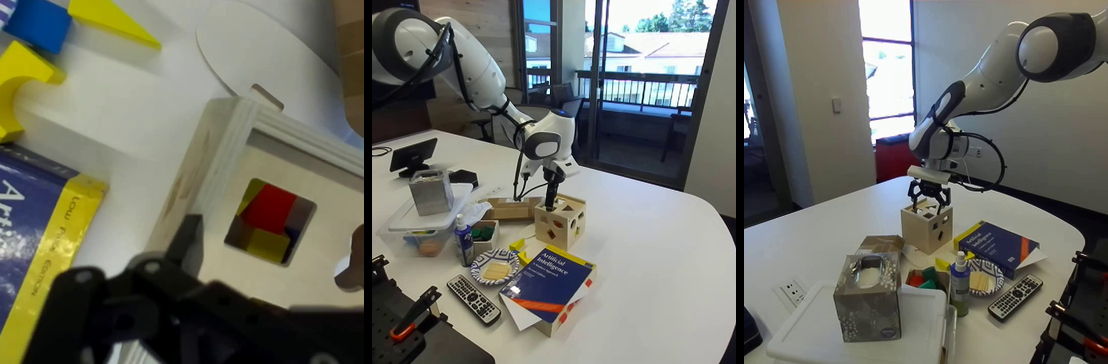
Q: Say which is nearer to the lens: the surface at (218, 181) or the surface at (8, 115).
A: surface at (218, 181)
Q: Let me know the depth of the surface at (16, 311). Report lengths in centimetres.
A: 26.3
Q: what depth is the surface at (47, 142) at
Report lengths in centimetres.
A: 28.5
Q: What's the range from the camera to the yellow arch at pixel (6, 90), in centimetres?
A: 26.2
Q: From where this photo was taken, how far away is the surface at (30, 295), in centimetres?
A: 26.1
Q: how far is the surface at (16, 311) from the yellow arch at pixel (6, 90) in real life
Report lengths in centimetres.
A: 14.6
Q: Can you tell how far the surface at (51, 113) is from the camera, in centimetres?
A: 28.2
